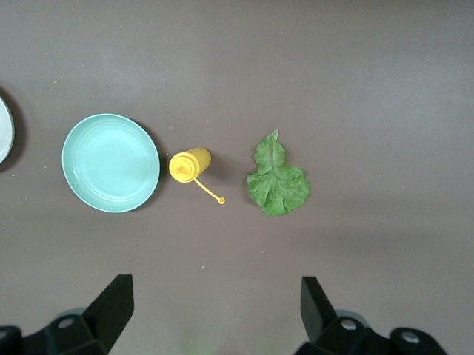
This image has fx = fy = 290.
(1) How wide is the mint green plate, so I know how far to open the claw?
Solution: 0.196 m
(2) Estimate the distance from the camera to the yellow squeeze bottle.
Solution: 0.431 m
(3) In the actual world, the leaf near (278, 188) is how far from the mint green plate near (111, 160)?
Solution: 0.345 m
